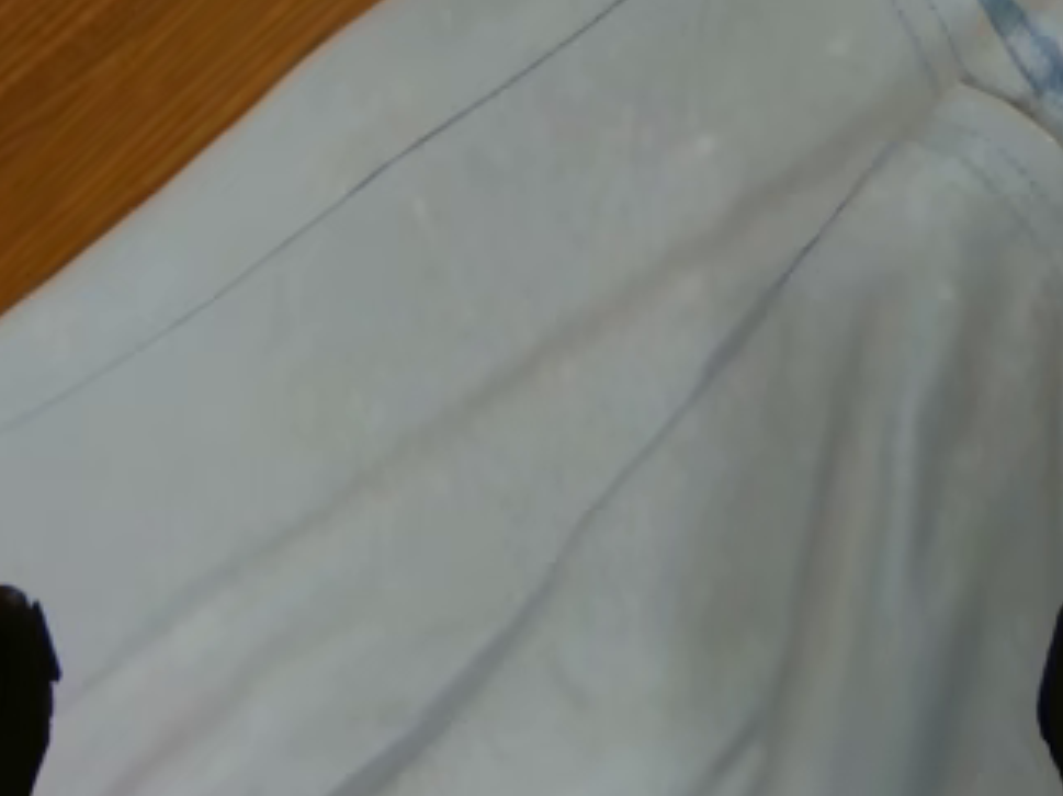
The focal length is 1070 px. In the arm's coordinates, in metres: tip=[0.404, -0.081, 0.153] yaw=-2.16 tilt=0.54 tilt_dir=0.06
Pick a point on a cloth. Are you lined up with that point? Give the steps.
Cloth: at (699, 340)
Where the gripper would land: (787, 407)
Error right in the picture ≈ -0.021 m
Error up in the picture ≈ 0.015 m
Picture right, in the arm's axes = (cos(yaw), sin(yaw)) = (cos(-2.16), sin(-2.16)) = (-0.556, -0.831)
Picture up, in the arm's axes = (-sin(yaw), cos(yaw)) = (0.831, -0.556)
Move = error right × picture right + error up × picture up = -0.021 × (-0.556, -0.831) + 0.015 × (0.831, -0.556) = (0.024, 0.009) m
Goal = tip + move = (0.404, -0.081) + (0.024, 0.009) = (0.428, -0.072) m
Distance to move = √(0.024² + 0.009²) = 0.026 m
Lined up (within 0.02 m)? 0.026 ≥ 0.02, so no
